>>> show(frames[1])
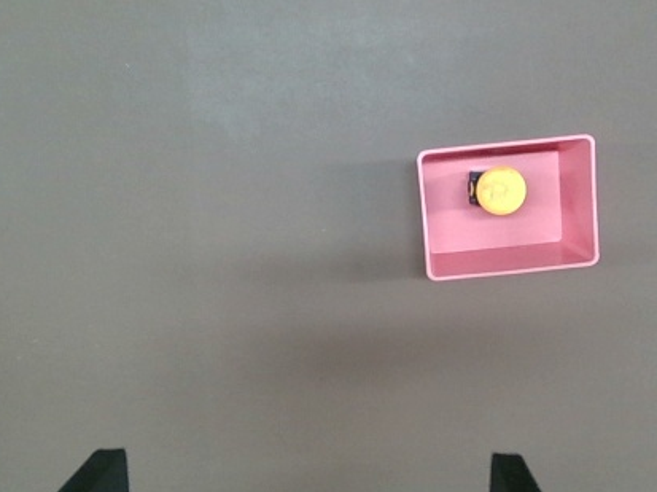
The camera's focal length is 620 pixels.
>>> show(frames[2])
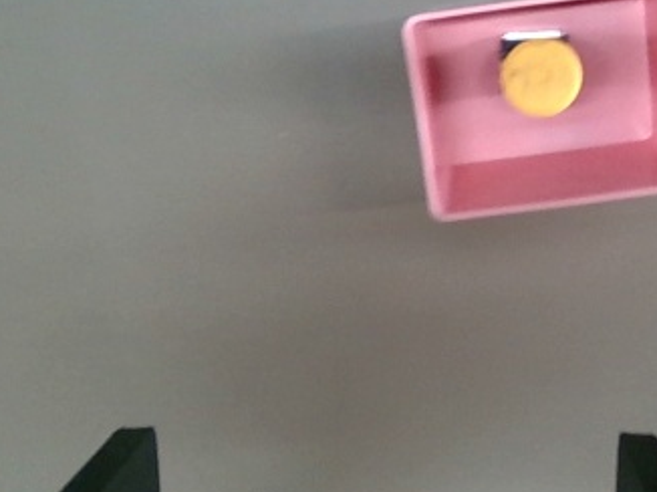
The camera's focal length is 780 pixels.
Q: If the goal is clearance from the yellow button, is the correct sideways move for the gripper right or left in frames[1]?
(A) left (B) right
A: (A)
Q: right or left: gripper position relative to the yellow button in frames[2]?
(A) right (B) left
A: (B)
